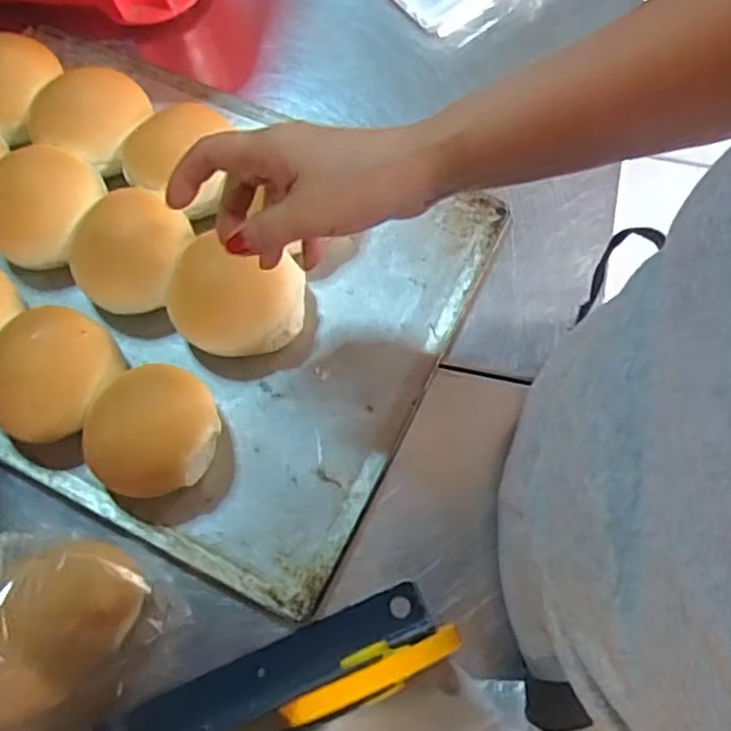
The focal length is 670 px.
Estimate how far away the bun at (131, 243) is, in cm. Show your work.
Opposite edges: (131, 187), (131, 315)
Real size ≈ 9.3 cm
Size in pixels = 315 - 187 = 128 px
Depth = focal length * real size / size in pixels = 670 * 9.3 / 128 = 48.7 cm
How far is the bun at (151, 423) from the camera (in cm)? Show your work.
Opposite edges: (81, 431), (221, 431)
Real size ≈ 9.1 cm
Size in pixels = 221 - 81 = 140 px
Depth = focal length * real size / size in pixels = 670 * 9.1 / 140 = 43.5 cm
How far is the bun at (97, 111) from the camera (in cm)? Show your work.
Opposite edges: (121, 71), (61, 148)
Real size ≈ 7.6 cm
Size in pixels = sqrt((121 - 61)^2 + (148 - 71)^2) = 98 px
Depth = focal length * real size / size in pixels = 670 * 7.6 / 98 = 52.0 cm
